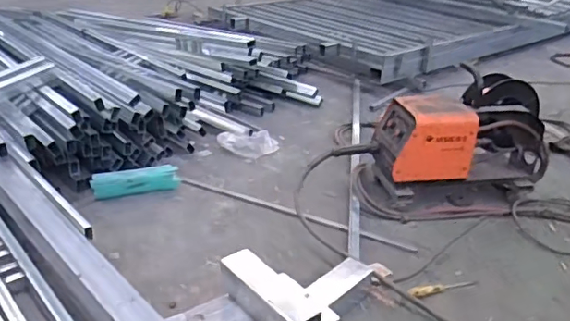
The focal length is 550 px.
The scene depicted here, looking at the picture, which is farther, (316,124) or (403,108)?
(316,124)

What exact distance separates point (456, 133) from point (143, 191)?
3.163ft

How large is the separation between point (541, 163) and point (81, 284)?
4.461ft

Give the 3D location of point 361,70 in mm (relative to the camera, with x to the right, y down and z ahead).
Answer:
(353, -412, 2523)

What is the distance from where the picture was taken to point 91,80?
178.8 centimetres

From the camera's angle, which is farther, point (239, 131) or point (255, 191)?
point (239, 131)

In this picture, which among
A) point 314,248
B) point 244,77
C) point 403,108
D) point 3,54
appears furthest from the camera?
point 244,77

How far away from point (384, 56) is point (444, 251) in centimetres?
108.1

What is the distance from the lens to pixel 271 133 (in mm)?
2066

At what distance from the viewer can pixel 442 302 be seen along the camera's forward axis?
135.6 cm

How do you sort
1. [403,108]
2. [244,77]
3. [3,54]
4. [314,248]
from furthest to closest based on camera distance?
[244,77]
[3,54]
[403,108]
[314,248]

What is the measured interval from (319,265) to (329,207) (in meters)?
0.26

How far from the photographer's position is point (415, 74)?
100.43 inches

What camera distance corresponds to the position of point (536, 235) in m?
1.61

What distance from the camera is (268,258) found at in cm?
153.0

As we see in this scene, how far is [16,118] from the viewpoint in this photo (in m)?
1.69

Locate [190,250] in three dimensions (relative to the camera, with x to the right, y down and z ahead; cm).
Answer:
(-25.9, 24.7, 151.1)

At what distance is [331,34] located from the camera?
2696 mm

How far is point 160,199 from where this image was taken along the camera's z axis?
5.618 feet

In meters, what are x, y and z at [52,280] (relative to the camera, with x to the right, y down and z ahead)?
(-0.542, 0.280, 1.279)

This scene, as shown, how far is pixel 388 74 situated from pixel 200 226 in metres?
1.22

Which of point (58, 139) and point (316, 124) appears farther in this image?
point (316, 124)

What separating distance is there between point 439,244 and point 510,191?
33.4 centimetres
